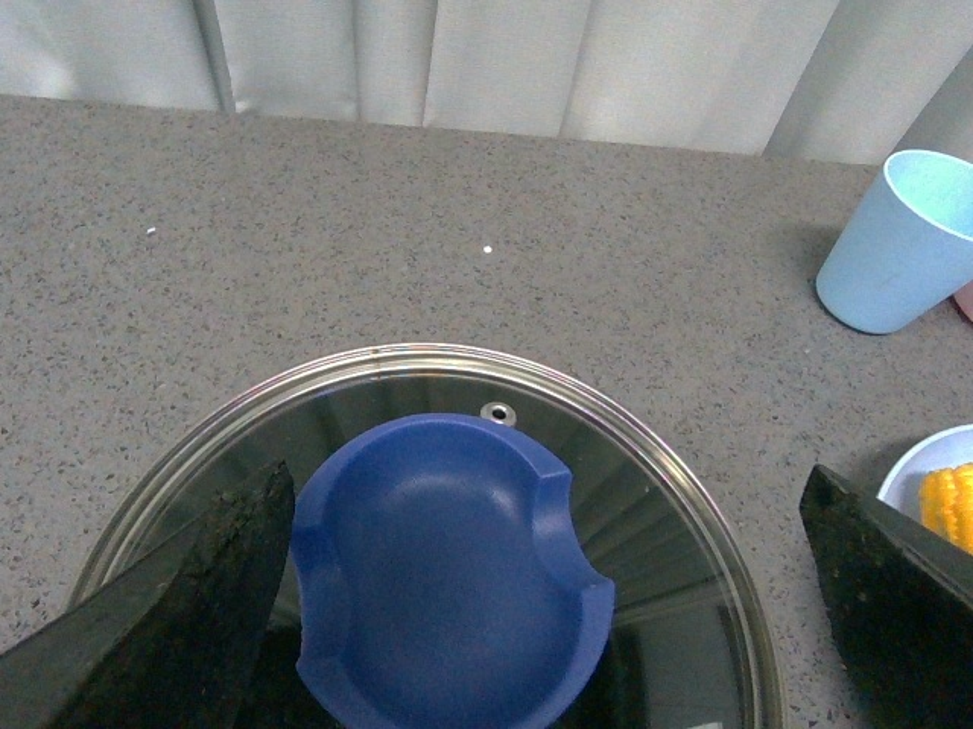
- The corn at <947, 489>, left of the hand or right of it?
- right
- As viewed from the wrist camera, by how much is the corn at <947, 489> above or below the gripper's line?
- down: 10 centimeters
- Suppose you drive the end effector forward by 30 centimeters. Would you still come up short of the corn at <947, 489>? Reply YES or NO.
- NO
